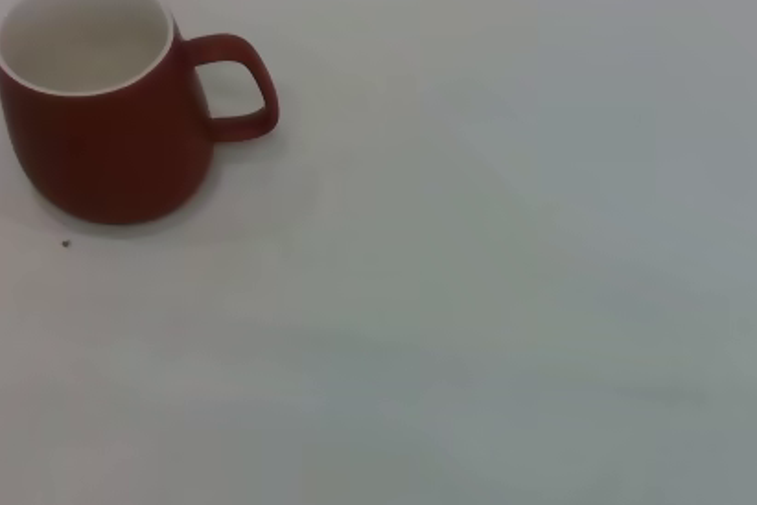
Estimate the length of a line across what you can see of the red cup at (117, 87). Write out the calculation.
True size: about 10.0 cm
Edges: (23, 166), (181, 36)
Apparent size = sqrt((181 - 23)^2 + (166 - 36)^2) = 205 px
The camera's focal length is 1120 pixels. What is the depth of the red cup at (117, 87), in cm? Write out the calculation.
Distance from the camera = focal length * true size / apparent size = 1120 * 10.0 / 205 = 54.6 cm
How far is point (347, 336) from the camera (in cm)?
54.6
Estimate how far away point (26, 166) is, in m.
0.544
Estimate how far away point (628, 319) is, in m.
0.563
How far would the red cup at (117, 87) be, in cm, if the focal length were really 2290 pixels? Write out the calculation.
Distance from the camera = focal length * true size / apparent size = 2290 * 10.0 / 205 = 111.7 cm
